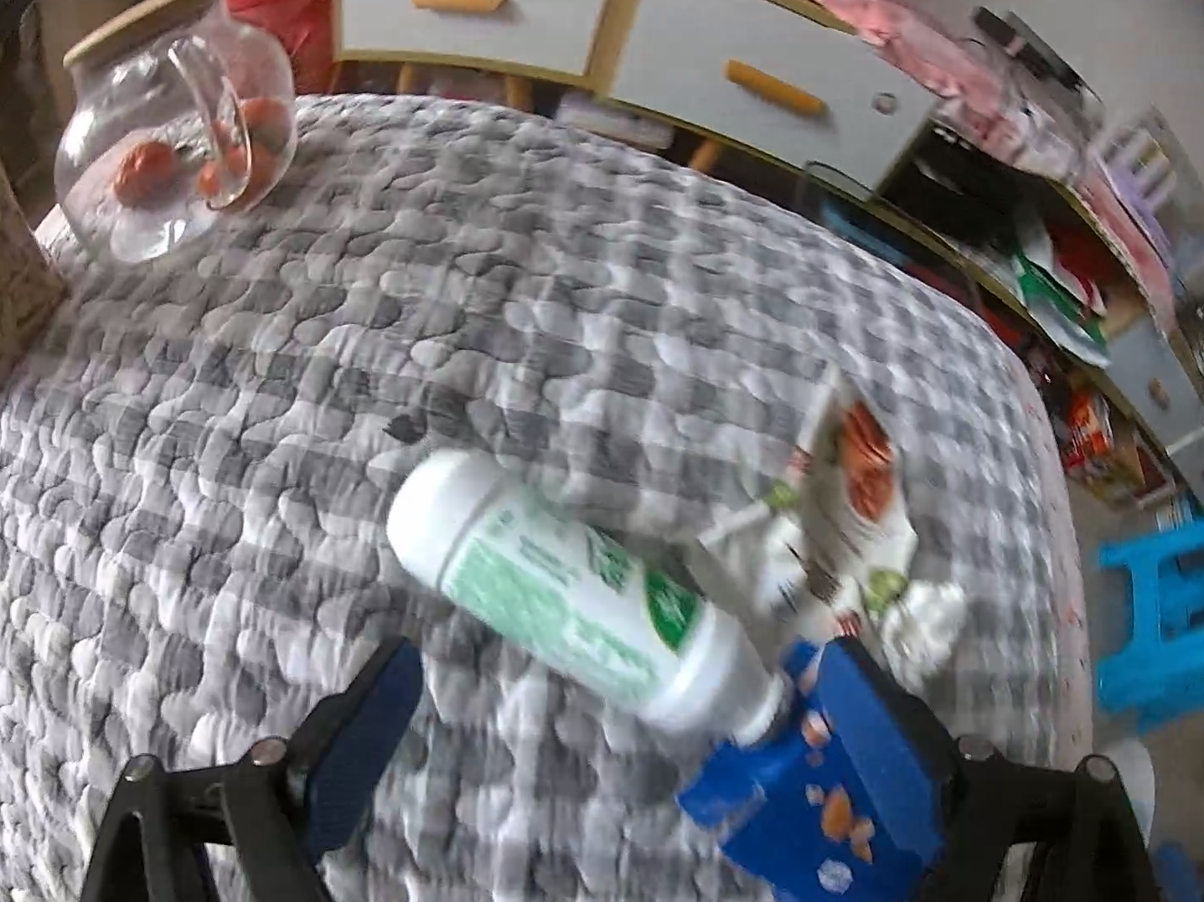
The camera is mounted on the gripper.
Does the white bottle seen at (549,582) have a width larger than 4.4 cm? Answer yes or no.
no
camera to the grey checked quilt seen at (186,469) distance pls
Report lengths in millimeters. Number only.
127
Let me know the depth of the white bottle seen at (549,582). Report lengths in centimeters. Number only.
11.6
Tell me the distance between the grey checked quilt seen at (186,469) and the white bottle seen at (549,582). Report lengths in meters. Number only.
0.132
